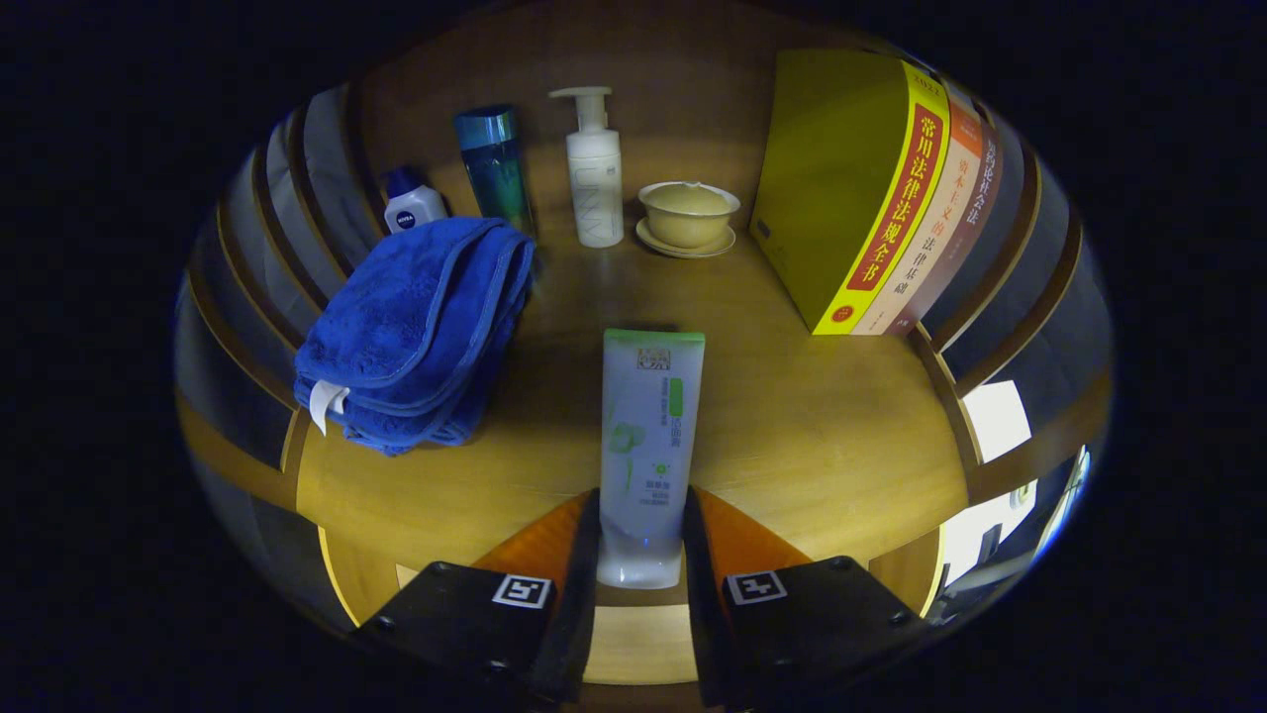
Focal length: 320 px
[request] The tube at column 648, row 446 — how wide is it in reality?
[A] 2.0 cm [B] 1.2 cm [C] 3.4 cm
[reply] [C] 3.4 cm
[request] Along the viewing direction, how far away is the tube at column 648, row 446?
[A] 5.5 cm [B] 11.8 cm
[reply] [B] 11.8 cm
